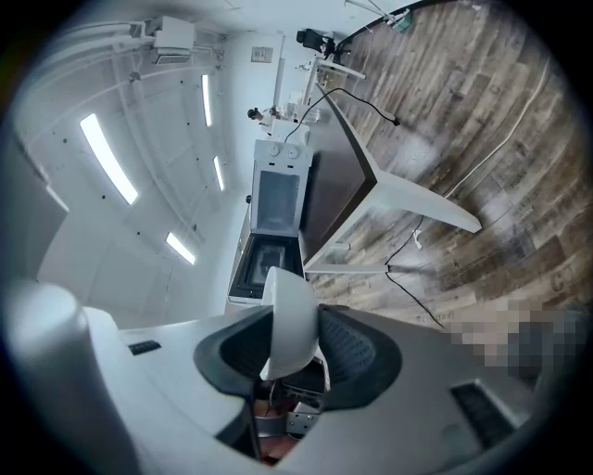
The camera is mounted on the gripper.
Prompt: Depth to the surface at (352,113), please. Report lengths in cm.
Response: 151.9 cm

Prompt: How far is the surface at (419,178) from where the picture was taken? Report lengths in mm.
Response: 730 mm

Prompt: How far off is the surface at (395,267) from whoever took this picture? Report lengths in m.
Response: 0.898 m

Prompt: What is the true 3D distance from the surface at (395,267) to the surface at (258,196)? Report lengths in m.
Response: 1.030 m

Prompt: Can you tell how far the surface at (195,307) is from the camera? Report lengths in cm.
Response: 278.1 cm

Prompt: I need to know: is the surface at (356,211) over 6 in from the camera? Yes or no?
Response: Yes

